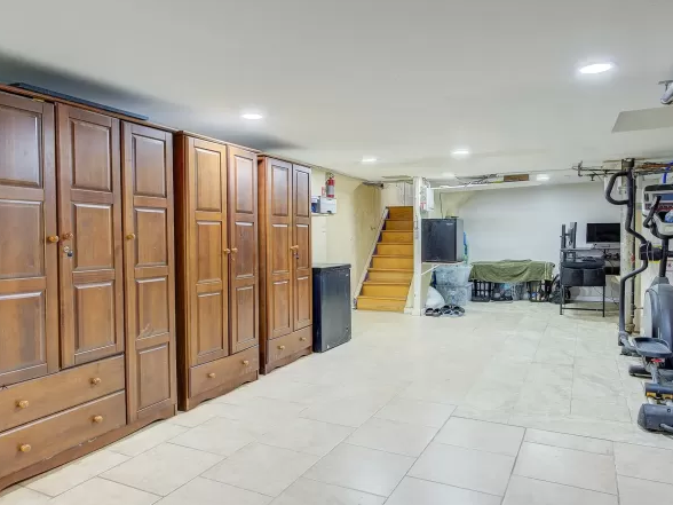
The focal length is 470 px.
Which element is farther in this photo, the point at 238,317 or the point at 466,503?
the point at 238,317

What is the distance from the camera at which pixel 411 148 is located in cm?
528

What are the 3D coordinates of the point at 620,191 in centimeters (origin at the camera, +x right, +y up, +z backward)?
(377, 80, -639)

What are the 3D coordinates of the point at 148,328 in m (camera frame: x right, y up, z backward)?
(-1.25, -0.50, -3.12)

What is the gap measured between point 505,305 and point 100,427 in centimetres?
750

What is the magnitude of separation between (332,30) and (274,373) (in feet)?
10.3

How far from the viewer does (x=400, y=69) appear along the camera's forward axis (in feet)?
9.02

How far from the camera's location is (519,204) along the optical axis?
391 inches

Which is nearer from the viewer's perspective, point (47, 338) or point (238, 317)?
point (47, 338)

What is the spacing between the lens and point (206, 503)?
2240 millimetres

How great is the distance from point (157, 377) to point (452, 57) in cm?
272

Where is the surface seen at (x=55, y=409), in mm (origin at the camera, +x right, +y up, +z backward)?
(-1518, -847, -2529)

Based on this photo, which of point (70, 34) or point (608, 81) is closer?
point (70, 34)

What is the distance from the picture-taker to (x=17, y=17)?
2.02 meters

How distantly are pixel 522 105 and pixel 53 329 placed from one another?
345 centimetres

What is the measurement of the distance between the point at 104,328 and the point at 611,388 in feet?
12.8

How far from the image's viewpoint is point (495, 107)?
361 centimetres

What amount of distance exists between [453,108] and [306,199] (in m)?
1.96

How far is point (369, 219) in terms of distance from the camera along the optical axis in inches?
348

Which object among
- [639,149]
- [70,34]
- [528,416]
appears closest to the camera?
[70,34]

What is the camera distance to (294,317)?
15.9 feet

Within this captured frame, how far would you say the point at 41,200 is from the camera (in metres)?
2.46

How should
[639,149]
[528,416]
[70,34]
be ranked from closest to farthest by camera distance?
[70,34] → [528,416] → [639,149]
